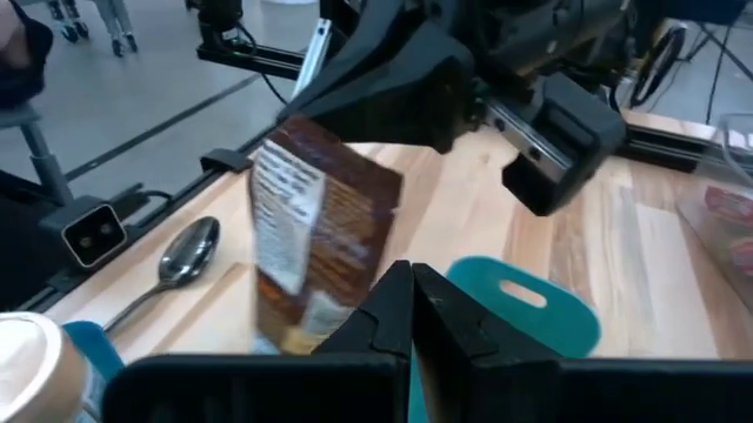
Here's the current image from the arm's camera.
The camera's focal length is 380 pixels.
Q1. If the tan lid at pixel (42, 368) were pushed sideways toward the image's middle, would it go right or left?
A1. Right

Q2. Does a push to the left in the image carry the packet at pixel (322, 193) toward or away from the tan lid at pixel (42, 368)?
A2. Toward

